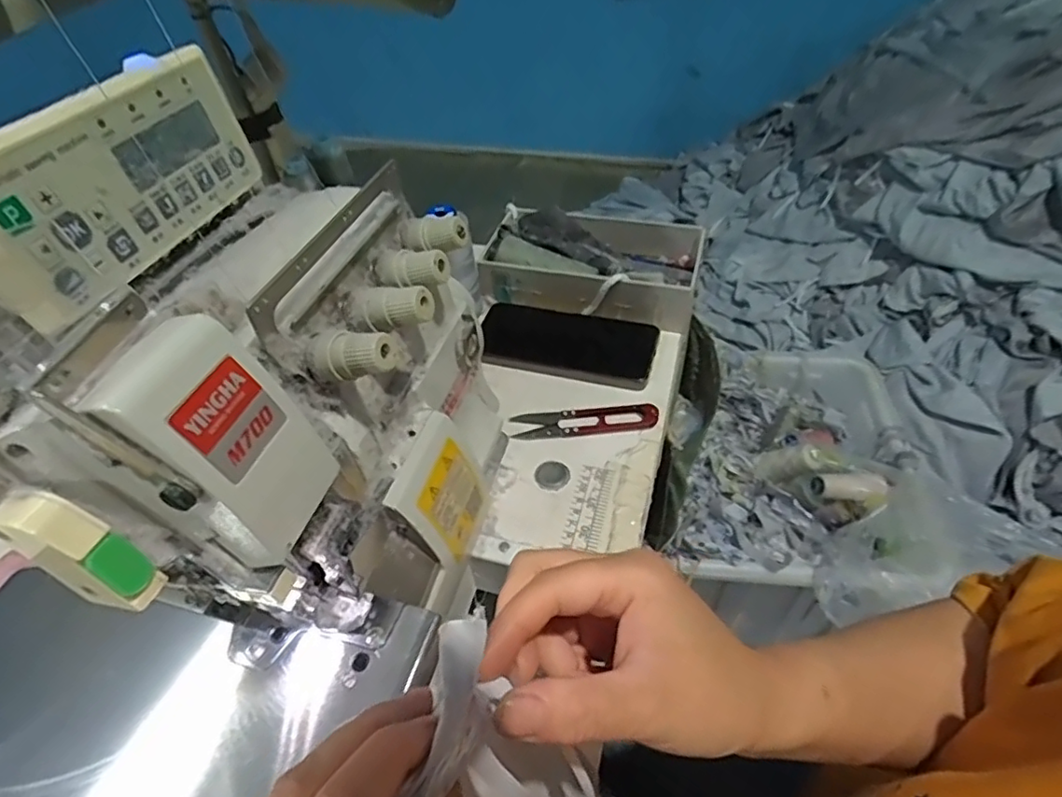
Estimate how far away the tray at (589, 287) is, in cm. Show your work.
Edge pixels: (485, 245), (695, 283)
Physical span: about 21.5 cm
Apparent span = sqrt((695 - 485)^2 + (283 - 245)^2) = 213 px
Focal length: about 580 px
Depth = focal length * physical span / apparent span = 580 * 21.5 / 213 = 58.5 cm
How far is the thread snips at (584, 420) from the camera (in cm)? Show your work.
Edge pixels: (512, 424), (659, 412)
Physical span: about 11.9 cm
Apparent span = sqrt((659 - 512)^2 + (424 - 412)^2) = 147 px
Depth = focal length * physical span / apparent span = 580 * 11.9 / 147 = 47.0 cm
